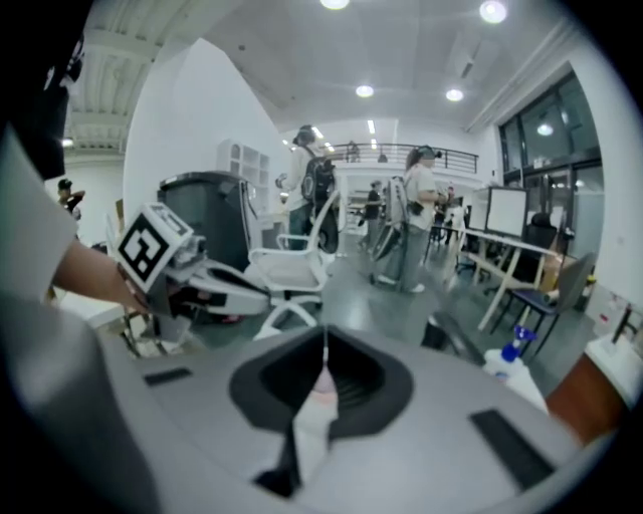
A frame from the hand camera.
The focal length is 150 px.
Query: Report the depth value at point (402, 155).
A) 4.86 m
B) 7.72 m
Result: A)
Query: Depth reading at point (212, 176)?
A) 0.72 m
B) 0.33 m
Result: A)
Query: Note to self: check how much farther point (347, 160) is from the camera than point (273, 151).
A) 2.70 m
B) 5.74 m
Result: A)
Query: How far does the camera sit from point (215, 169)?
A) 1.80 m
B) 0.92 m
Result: A)
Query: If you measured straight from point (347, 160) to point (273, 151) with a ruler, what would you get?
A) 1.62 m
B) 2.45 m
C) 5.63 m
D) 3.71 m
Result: D)
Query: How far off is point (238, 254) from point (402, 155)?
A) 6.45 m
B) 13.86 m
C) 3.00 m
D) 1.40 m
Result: A)
